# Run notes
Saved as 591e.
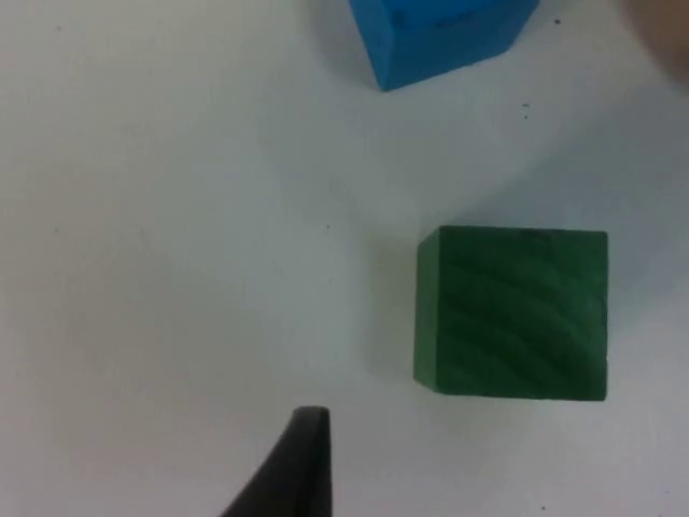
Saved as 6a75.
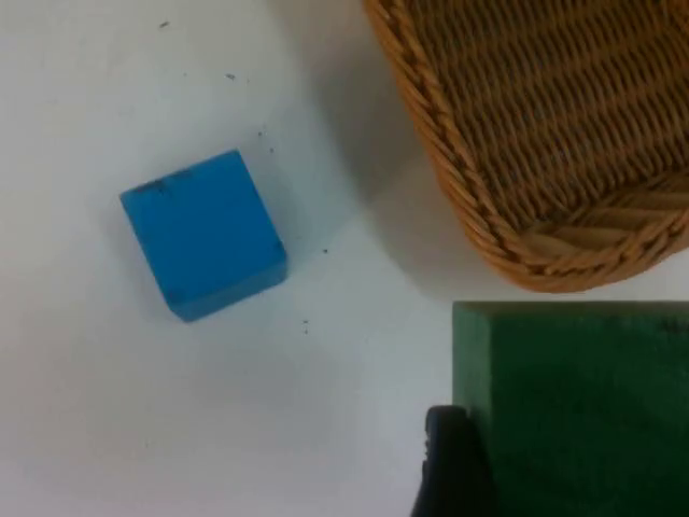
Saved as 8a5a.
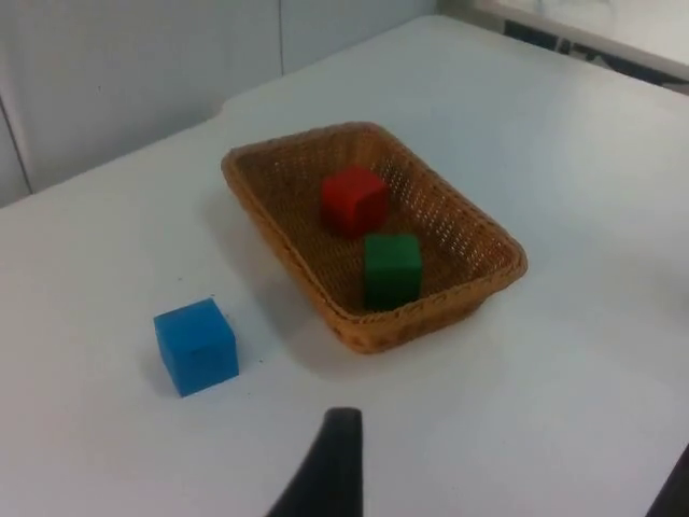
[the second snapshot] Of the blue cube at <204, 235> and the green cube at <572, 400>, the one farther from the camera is the blue cube.
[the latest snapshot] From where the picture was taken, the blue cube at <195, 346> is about 50 cm away.
